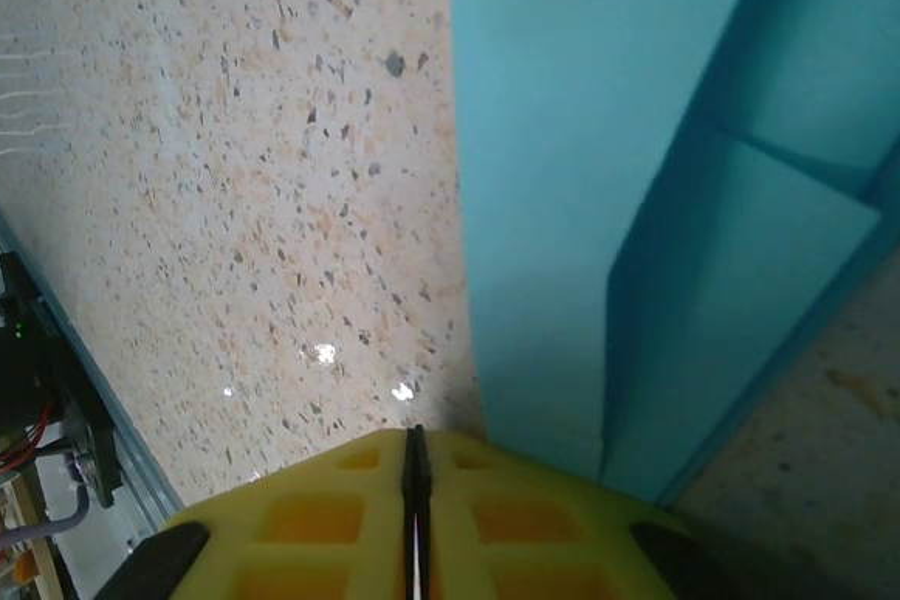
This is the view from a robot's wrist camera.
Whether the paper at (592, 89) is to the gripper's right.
Yes
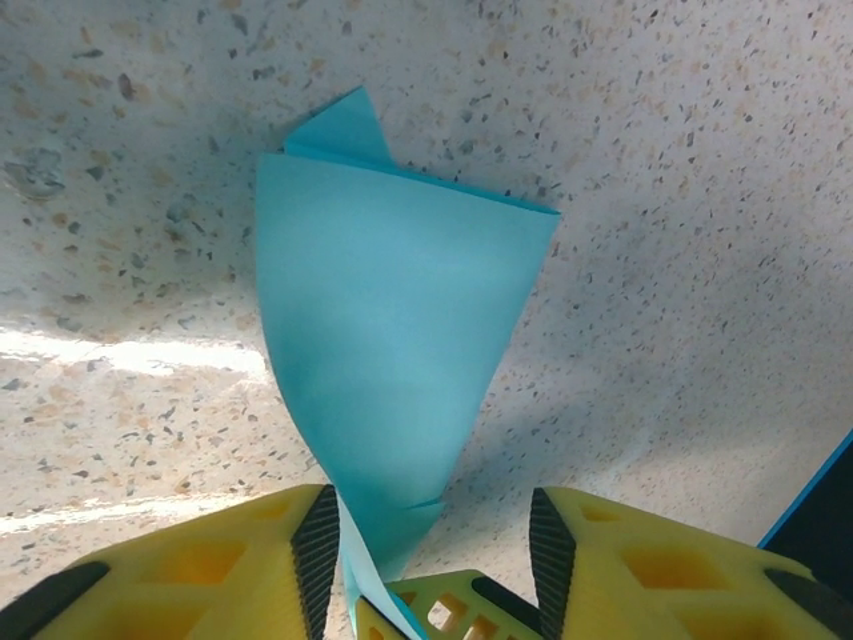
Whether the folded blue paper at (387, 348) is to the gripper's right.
No
